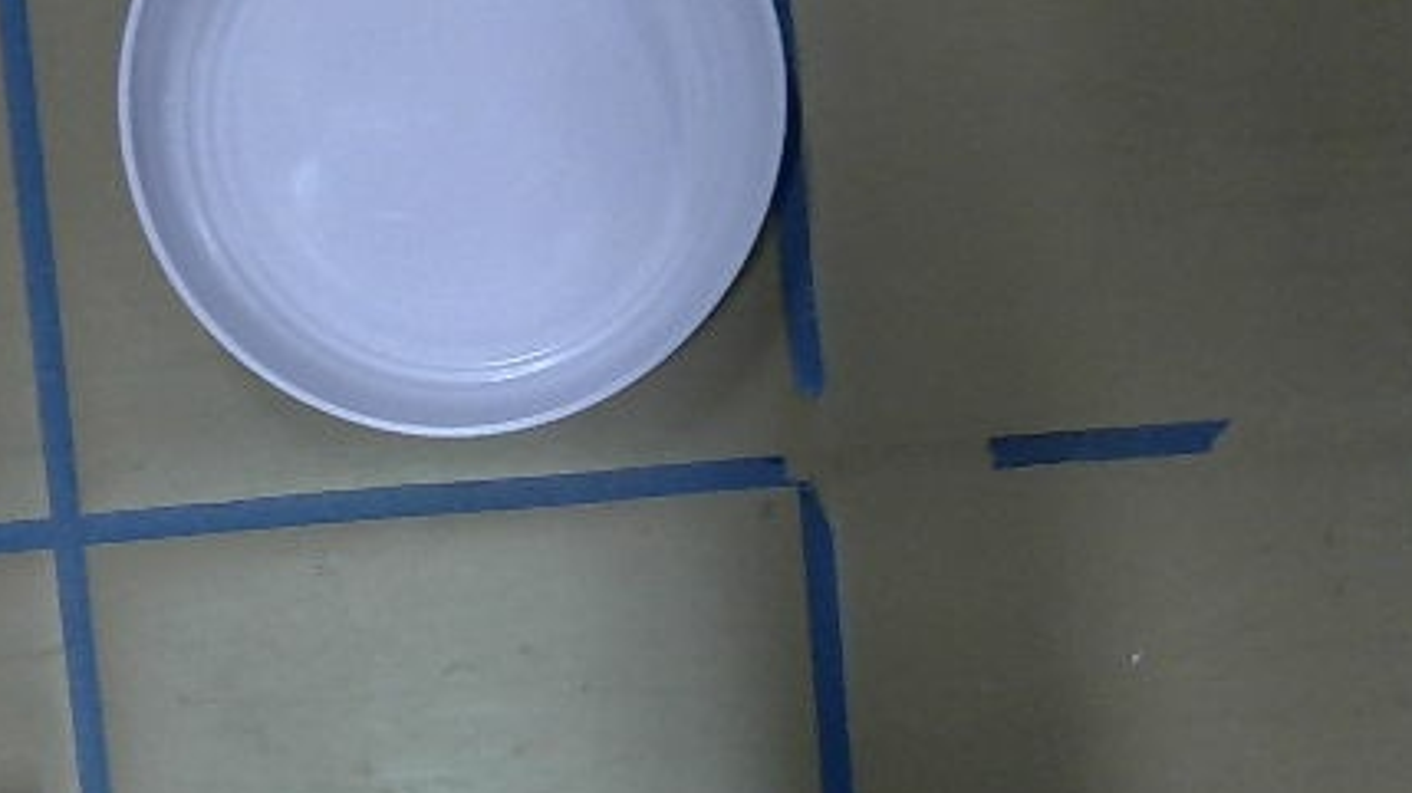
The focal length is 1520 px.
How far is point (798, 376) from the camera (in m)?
0.482
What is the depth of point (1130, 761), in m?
0.486
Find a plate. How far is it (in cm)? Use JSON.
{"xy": [455, 83], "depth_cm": 47.6}
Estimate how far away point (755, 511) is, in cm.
48.4
